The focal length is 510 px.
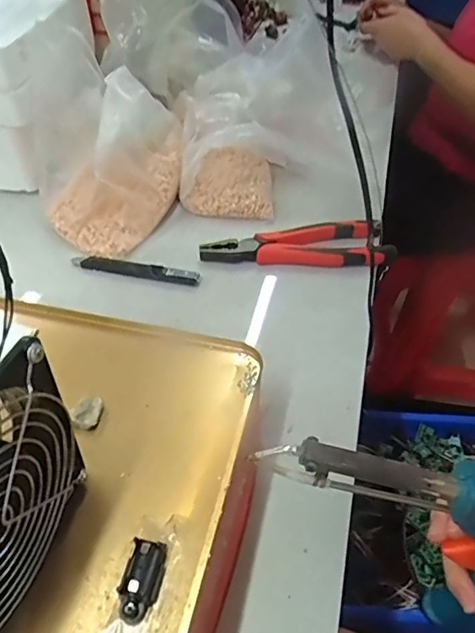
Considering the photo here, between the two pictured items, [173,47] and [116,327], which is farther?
[173,47]

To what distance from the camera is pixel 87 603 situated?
247 mm

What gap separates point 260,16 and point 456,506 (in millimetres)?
1062

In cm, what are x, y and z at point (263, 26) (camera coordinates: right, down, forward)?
(5.2, -58.5, 102.1)

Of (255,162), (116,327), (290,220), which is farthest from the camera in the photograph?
(290,220)

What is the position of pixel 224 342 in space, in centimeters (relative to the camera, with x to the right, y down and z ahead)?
(-0.9, 1.8, 36.2)

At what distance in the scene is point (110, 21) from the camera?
606mm

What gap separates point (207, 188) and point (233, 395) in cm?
31.9

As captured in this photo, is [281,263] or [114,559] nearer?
[114,559]

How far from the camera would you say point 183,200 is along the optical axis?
587mm

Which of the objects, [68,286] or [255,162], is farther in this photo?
[255,162]

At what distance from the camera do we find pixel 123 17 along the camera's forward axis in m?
0.589

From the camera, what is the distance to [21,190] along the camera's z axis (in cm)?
61.1

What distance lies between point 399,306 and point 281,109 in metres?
1.000

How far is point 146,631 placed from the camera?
23.7cm

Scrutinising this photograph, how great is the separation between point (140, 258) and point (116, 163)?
4.55 inches

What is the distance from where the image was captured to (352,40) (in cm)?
95.8

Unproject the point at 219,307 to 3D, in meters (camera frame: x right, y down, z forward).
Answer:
(-0.018, -0.009, 0.494)

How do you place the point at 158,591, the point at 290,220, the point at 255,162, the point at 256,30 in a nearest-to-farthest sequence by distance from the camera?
the point at 158,591 < the point at 255,162 < the point at 290,220 < the point at 256,30

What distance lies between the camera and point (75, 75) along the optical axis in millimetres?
571

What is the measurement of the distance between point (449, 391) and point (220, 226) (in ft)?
2.945

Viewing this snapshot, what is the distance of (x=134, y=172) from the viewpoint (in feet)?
1.856

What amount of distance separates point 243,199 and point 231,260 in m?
0.095
